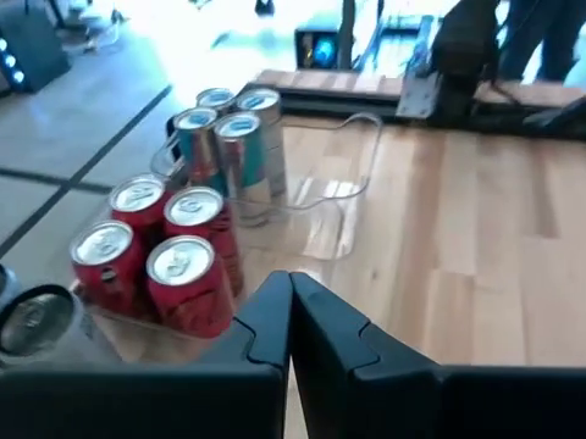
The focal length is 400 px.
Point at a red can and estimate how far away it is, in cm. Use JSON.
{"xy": [139, 196], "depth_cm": 39.3}
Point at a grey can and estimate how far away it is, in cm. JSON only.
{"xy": [47, 331], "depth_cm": 25.0}
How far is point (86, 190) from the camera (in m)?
2.02
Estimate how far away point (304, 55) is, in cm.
215.4
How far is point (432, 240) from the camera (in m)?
0.47
